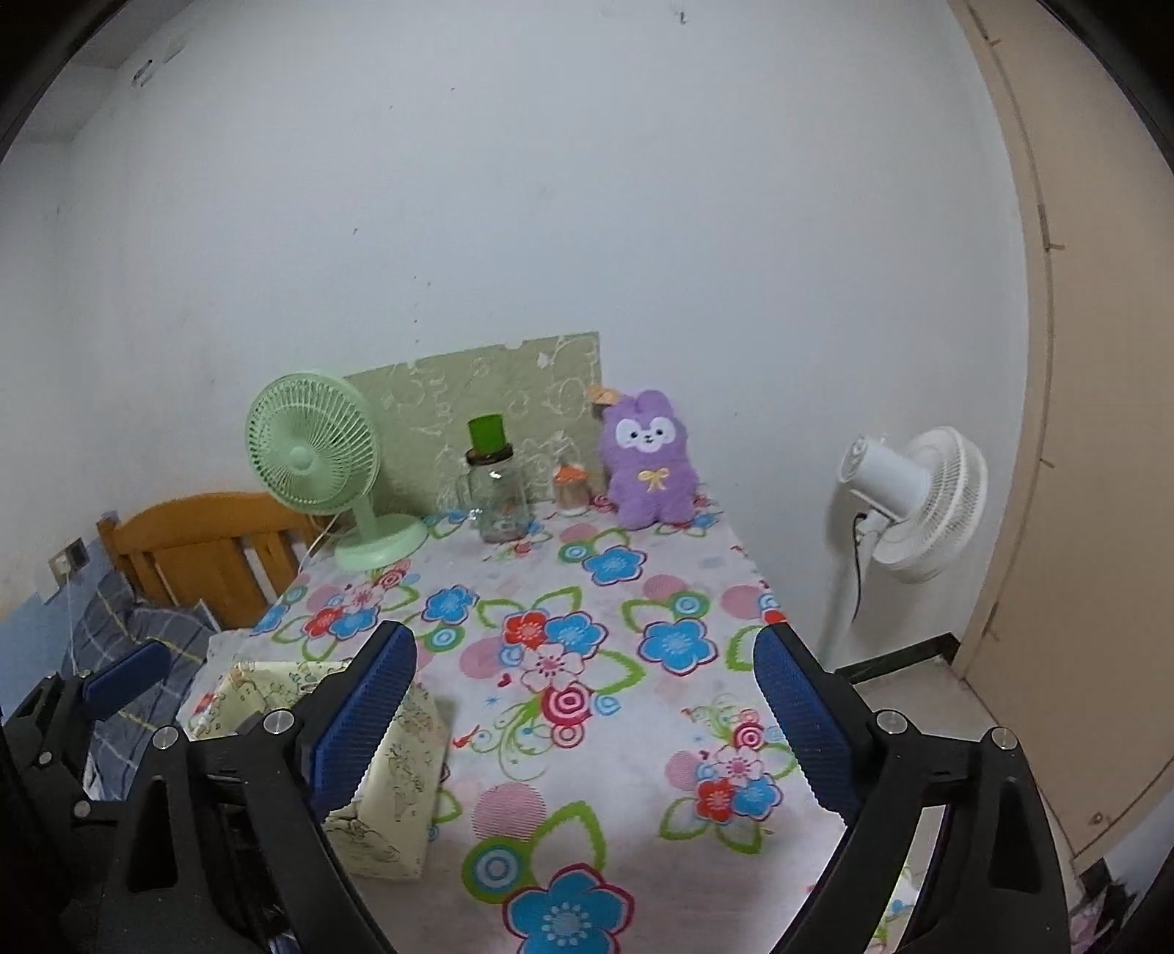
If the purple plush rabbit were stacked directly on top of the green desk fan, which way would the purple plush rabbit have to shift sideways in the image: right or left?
Left
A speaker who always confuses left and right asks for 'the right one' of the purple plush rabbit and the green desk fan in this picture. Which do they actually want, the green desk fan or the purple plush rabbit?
The green desk fan
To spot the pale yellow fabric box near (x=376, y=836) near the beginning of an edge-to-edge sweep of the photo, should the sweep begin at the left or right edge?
Left
